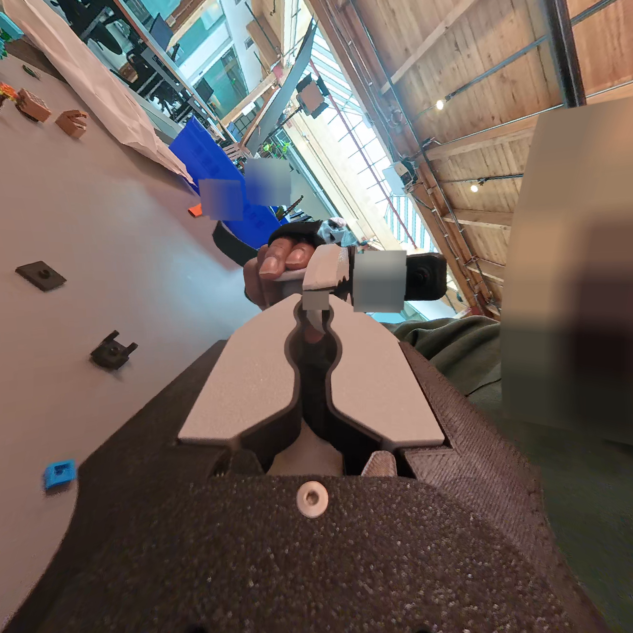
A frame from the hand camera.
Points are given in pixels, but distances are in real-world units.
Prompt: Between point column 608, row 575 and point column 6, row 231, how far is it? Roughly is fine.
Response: 44 centimeters

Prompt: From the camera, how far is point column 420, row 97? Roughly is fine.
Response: 375 centimeters

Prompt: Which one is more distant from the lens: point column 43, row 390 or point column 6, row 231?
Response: point column 6, row 231

